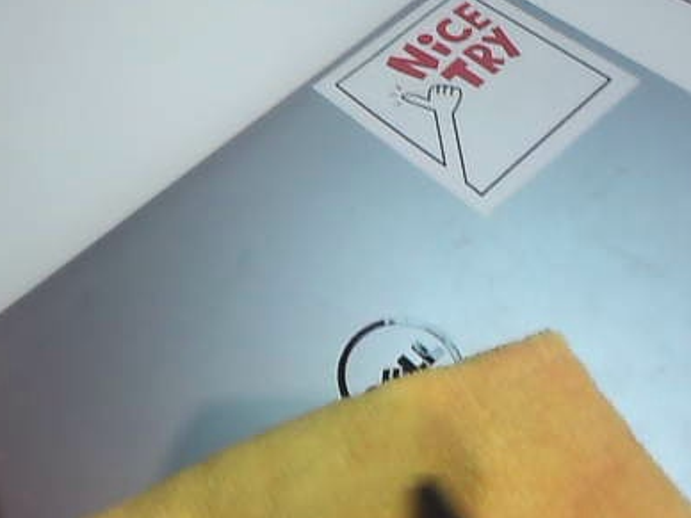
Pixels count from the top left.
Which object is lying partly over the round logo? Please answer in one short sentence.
A yellow cloth is lying partly over the round logo.
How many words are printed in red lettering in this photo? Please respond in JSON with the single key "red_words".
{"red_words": 2}
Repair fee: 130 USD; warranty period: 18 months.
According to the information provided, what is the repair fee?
130 USD
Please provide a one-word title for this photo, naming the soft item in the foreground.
Cloth
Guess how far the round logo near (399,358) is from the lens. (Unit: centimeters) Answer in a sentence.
The depth is 26.6 centimeters.
